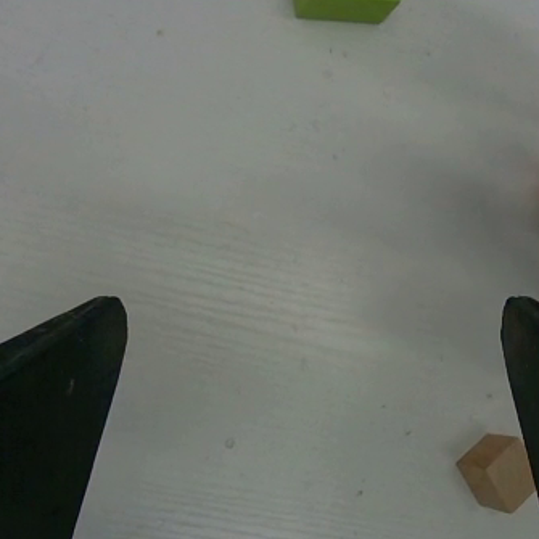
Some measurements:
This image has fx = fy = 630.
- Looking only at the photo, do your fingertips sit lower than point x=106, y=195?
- Yes.
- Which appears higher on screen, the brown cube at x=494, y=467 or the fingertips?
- The fingertips.
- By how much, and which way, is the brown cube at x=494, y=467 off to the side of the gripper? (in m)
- Right: 0.076 meters.
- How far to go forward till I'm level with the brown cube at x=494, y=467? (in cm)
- About 2.8 centimeters.
